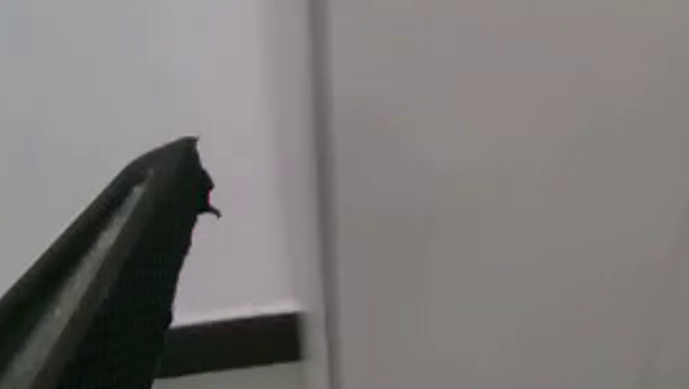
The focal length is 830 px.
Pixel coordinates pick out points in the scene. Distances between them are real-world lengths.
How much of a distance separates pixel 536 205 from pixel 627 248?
0.079 meters

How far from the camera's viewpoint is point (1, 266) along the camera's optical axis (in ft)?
2.294

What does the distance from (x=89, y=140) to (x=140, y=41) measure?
92mm

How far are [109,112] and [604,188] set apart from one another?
37.3cm

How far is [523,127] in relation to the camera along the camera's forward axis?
0.413 meters

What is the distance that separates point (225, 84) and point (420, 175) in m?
0.261

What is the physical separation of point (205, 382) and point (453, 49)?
509 mm

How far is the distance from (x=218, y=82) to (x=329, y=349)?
24.5 centimetres

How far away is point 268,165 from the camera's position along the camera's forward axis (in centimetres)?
67.8

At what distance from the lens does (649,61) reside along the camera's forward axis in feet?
1.319

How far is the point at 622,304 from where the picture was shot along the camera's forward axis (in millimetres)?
517

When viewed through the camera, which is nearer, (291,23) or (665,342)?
(291,23)

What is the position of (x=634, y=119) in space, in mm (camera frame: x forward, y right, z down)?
(423, 155, -40)

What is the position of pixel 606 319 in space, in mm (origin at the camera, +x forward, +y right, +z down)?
(524, 174, 83)

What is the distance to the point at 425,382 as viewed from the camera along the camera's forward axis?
1.727 ft

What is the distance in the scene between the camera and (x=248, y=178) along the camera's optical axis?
2.265ft

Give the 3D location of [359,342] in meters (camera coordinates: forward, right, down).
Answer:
(0.489, 0.010, 0.087)

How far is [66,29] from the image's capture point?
595 millimetres

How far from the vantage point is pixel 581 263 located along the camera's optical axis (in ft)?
1.593
